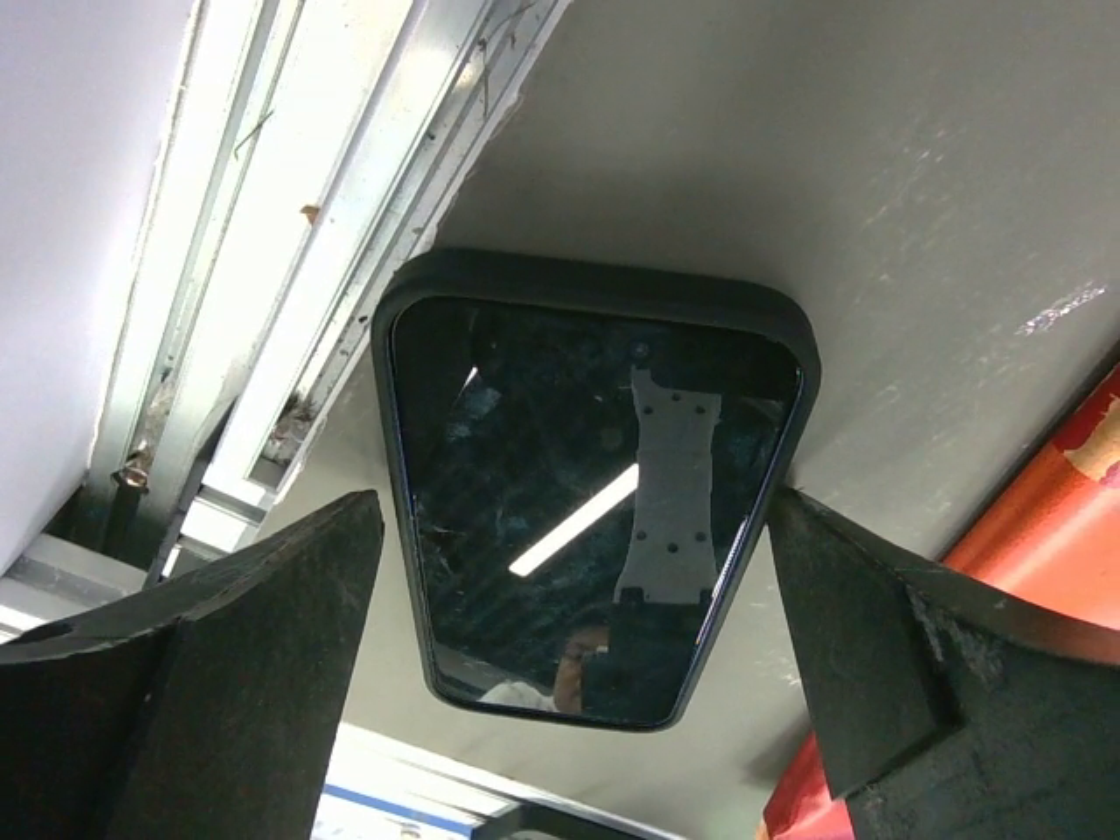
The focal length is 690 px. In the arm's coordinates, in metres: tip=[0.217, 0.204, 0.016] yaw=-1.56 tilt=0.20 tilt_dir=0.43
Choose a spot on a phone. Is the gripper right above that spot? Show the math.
Phone: pixel (587, 473)
Where the gripper would land: (573, 509)
Error right in the image ≈ 0.003 m
Error up in the image ≈ 0.018 m
Image right, in the arm's axes = (cos(yaw), sin(yaw)) = (cos(-1.56), sin(-1.56)) = (0.011, -1.000)
Image up, in the arm's axes = (-sin(yaw), cos(yaw)) = (1.000, 0.011)
Move = error right * image right + error up * image up = 0.003 * (0.011, -1.000) + 0.018 * (1.000, 0.011) = (0.018, -0.003) m
Goal = tip + move = (0.217, 0.204) + (0.018, -0.003) = (0.235, 0.201) m
Length of the move = sqrt(0.018^2 + (-0.003)^2) = 0.018 m
Lined up (within 0.02 m)? 0.018 < 0.02, so yes
